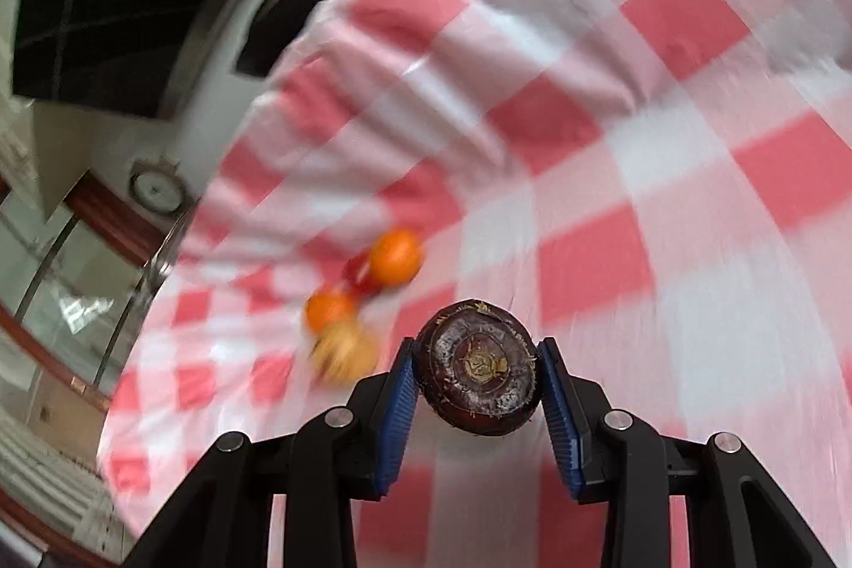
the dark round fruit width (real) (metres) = 0.04
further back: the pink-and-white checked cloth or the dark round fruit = pink-and-white checked cloth
